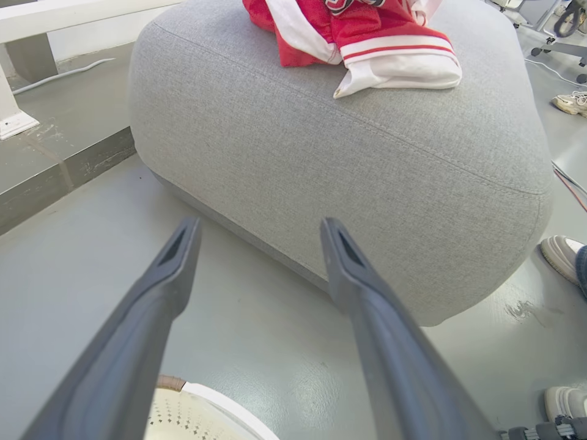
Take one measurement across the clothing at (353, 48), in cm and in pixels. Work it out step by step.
Physical size ≈ 18.0 cm
Endpoints: (279, 48), (453, 48)
Size in pixels = 453 - 279 = 174 px
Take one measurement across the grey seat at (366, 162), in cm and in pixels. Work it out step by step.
Physical size ≈ 52.4 cm
Endpoints: (145, 162), (548, 162)
Size in pixels = 548 - 145 = 403 px
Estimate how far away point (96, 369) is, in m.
0.059
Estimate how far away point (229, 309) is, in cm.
47.5
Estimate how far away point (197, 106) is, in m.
0.368
